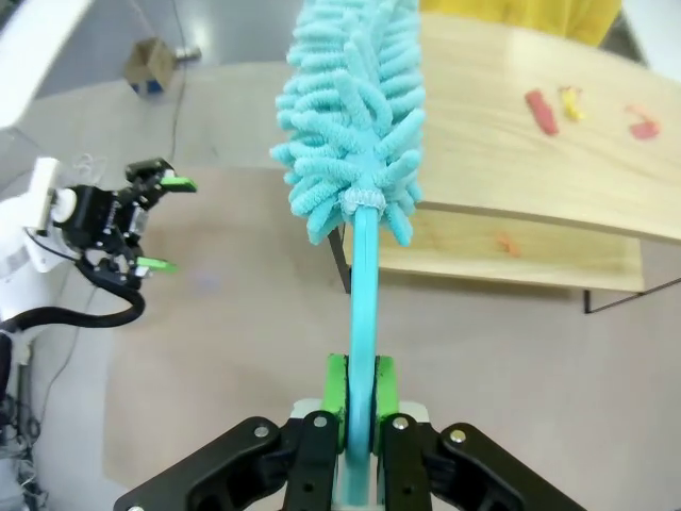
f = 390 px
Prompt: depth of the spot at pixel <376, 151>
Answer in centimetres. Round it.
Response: 15 cm.

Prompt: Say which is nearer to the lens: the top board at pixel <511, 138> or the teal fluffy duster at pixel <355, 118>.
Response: The teal fluffy duster.

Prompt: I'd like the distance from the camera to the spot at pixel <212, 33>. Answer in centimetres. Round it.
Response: 131 cm.

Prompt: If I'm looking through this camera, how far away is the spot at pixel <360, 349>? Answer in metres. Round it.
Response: 0.15 m.

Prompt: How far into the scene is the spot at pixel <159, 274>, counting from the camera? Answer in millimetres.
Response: 664 mm.

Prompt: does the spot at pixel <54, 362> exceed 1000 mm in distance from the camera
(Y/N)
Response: N.

